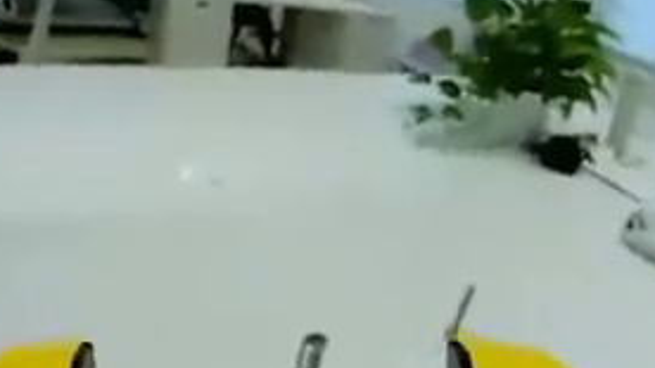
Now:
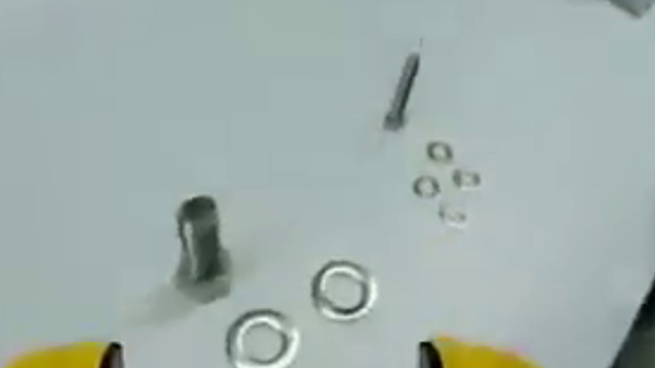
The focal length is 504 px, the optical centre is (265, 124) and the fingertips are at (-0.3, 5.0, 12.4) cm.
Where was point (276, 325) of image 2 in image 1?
out of view
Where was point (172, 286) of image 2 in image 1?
out of view
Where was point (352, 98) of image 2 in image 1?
[424, 308]
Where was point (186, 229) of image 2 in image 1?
[306, 349]
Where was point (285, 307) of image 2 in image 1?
out of view
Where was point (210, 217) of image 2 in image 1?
[320, 348]
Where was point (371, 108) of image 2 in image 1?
[436, 314]
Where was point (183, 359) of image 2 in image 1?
out of view
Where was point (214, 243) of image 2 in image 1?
[319, 364]
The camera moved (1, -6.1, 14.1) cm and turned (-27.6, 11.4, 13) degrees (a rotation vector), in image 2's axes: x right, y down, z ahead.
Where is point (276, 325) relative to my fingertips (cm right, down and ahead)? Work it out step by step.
In image 1: out of view, so can't triangulate
Depth ≈ 24.6 cm
Right of the camera ≈ 0.5 cm
Down from the camera ≈ 10.4 cm
From the fingertips = (right, down, depth) − fingertips = (0.5, 10.4, 24.6) − (-0.3, 5.0, 12.4) = (0.8, 5.4, 12.2) cm
Between the fingers? no
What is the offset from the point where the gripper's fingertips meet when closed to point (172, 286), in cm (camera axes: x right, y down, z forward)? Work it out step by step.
In image 1: out of view, so can't triangulate
Depth ≈ 25.8 cm
Right of the camera ≈ -5.0 cm
Down from the camera ≈ 8.7 cm
From the fingertips = (right, down, depth) − fingertips = (-5.0, 8.7, 25.8) − (-0.3, 5.0, 12.4) = (-4.7, 3.7, 13.4) cm
Between the fingers? no
